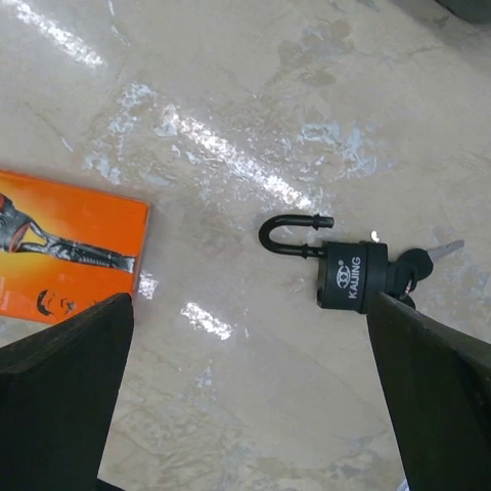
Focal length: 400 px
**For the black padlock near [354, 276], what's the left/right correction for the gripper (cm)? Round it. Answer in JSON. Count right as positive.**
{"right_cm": 8}

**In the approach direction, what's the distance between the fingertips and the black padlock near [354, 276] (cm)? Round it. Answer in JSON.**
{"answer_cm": 10}

